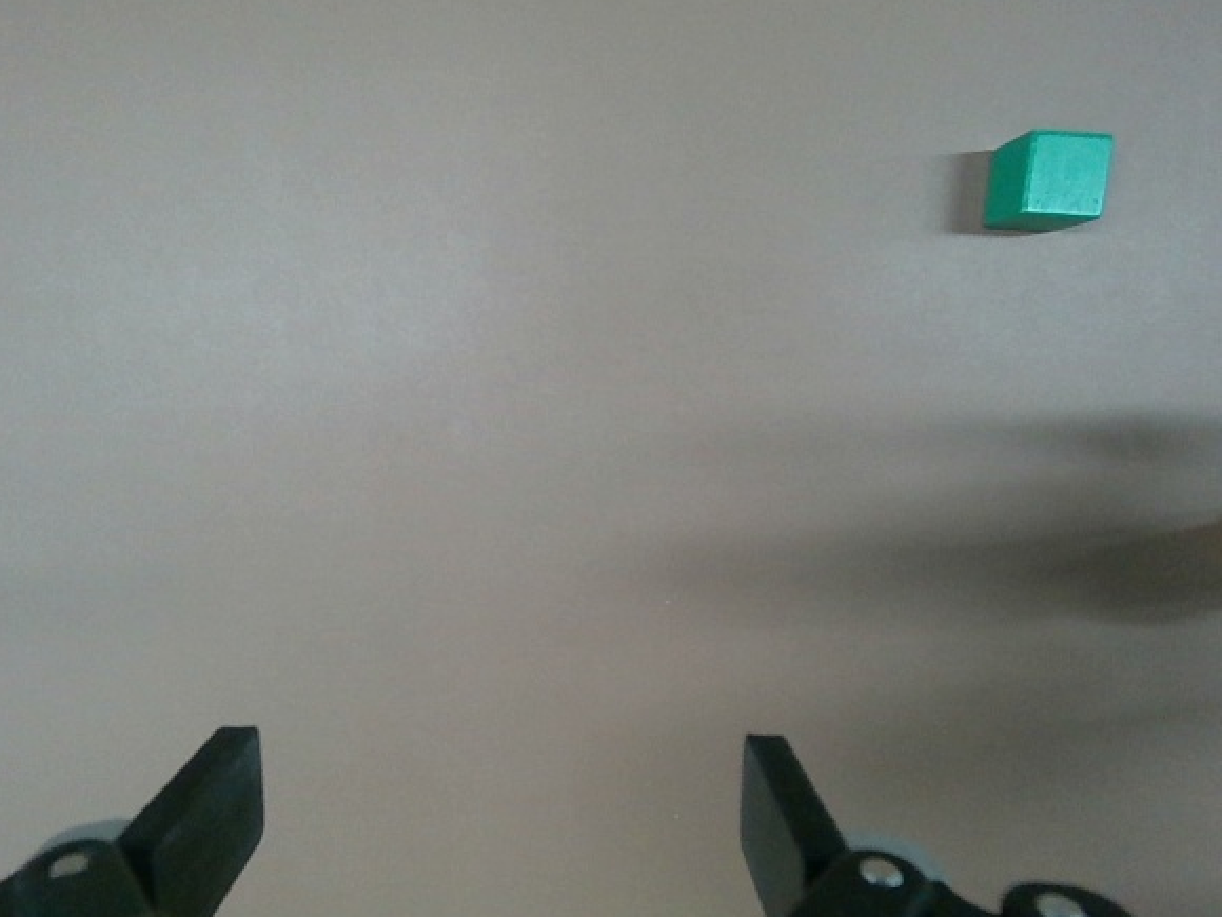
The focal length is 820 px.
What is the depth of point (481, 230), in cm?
55.1
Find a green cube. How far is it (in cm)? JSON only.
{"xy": [1050, 176], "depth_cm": 48.8}
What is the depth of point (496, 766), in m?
0.602
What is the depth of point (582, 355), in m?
0.560
